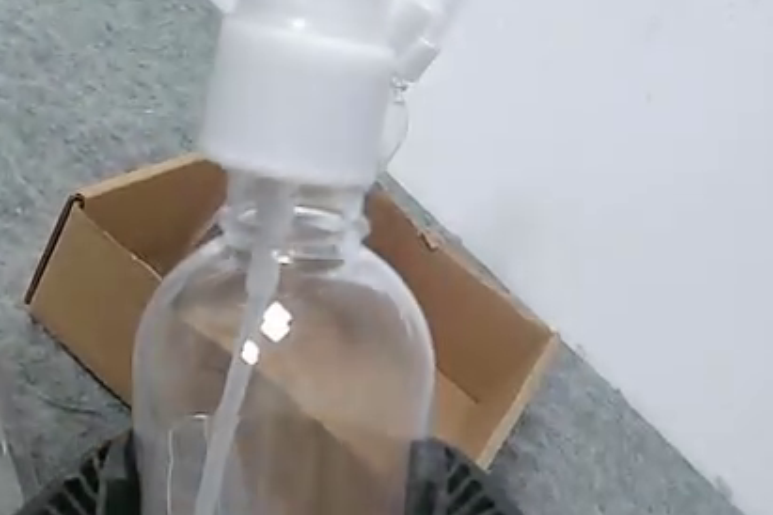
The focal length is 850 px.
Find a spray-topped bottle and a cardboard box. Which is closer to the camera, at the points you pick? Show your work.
Spray-topped bottle: at (284, 393), depth ~ 11.8 cm
Cardboard box: at (134, 224), depth ~ 30.3 cm
Compare the depths: 11.8 < 30.3
Closer to the camera: spray-topped bottle
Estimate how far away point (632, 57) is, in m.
0.434
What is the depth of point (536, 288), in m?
0.483
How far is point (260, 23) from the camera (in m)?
0.103
